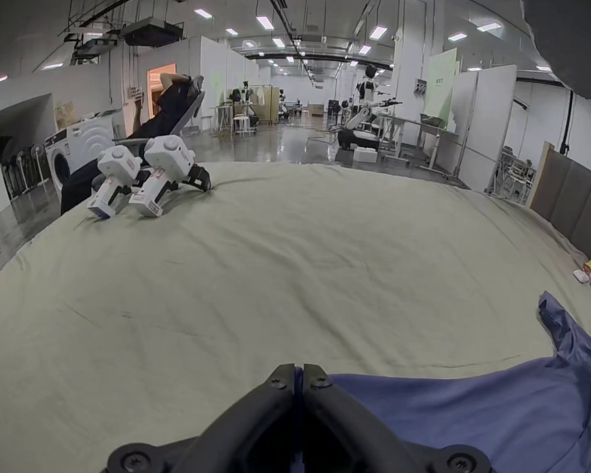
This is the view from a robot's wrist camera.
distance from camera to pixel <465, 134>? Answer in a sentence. I'd say 254.0 centimeters.
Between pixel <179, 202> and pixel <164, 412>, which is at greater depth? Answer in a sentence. Pixel <179, 202> is more distant.
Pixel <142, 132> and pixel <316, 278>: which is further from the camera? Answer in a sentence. That would be pixel <142, 132>.
